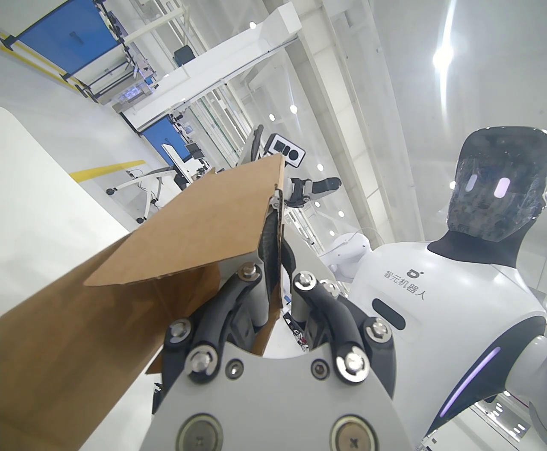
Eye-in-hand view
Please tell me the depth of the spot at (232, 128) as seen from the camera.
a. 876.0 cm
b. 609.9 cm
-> b
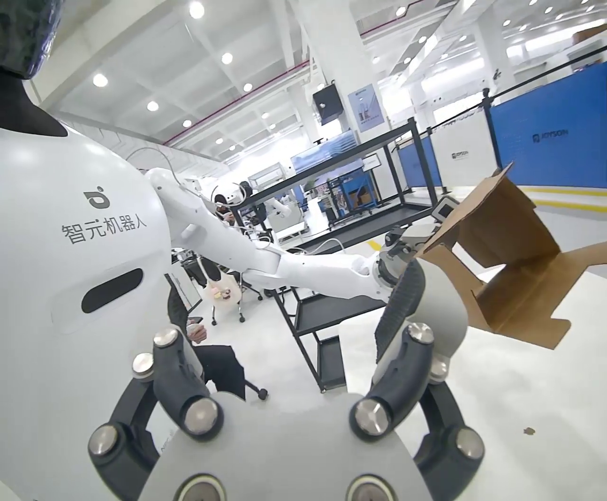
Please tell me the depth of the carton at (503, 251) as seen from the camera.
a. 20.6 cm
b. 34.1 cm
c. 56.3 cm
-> a
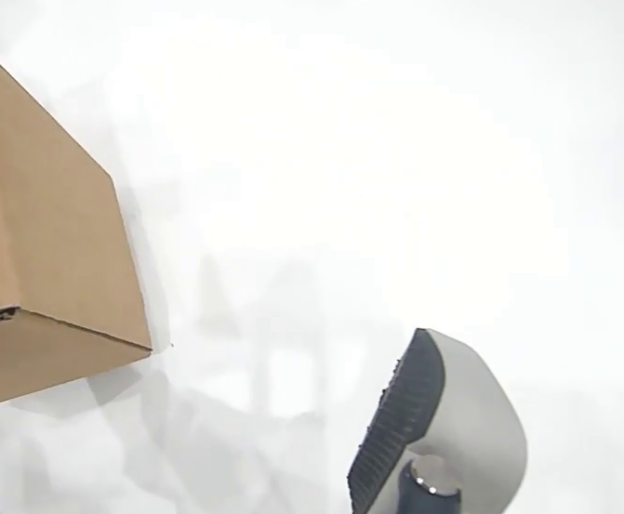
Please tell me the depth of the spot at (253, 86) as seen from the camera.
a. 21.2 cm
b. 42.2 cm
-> a
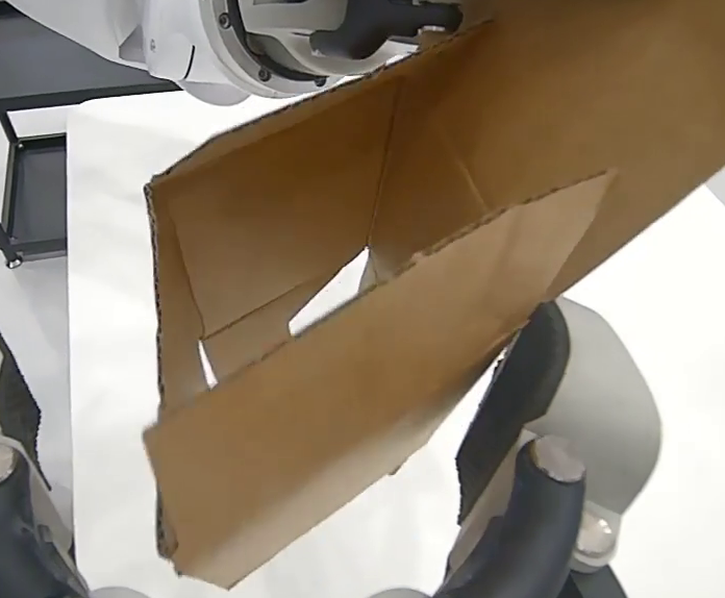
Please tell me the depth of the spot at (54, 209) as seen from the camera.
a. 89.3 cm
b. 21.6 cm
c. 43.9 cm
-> a
